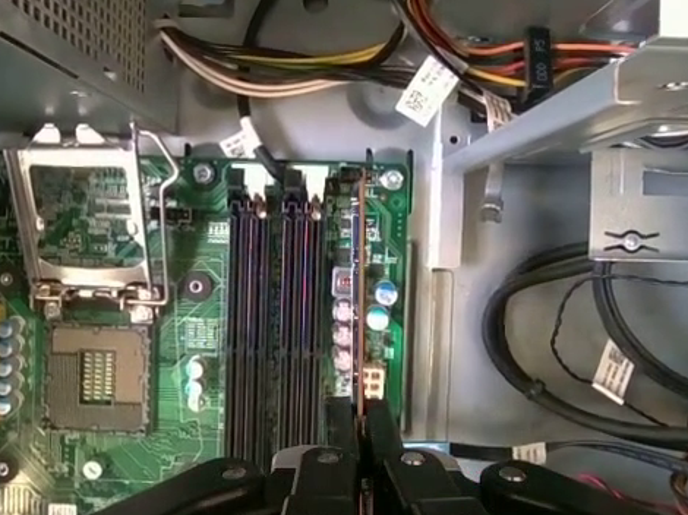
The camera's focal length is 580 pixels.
1. Could you tell me whether the open processor socket would fit into a gap 4 inches wide? (yes/no)
yes
2. Estimate the real-world distance between the ram at (360, 277) and the open processor socket at (100, 379).
Around 4.3 inches.
3. The open processor socket is how far from the camera?
Maybe 8.8 inches.
